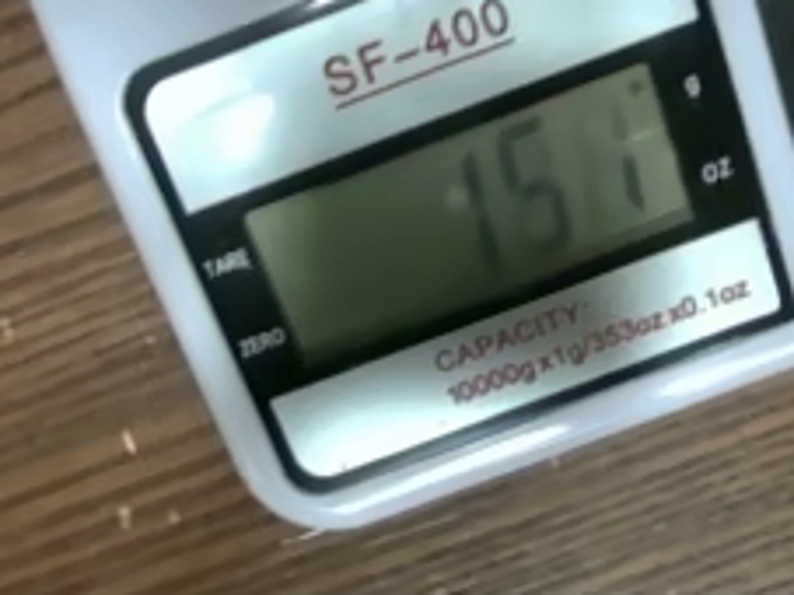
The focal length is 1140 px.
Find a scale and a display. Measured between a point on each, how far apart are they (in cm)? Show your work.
Scale: at (599, 96), depth ~ 13.5 cm
Display: at (421, 239), depth ~ 13.9 cm
Offset across the image ~ 2.7 cm
Depth offset = 13.9 - 13.5 = 0.4 cm
Total distance = sqrt(offset across the image**2 + depth offset**2) = sqrt(2.7**2 + 0.4**2) = 2.7 cm
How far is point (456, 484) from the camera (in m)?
0.149
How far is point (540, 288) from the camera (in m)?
0.142
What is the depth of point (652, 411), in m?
0.147
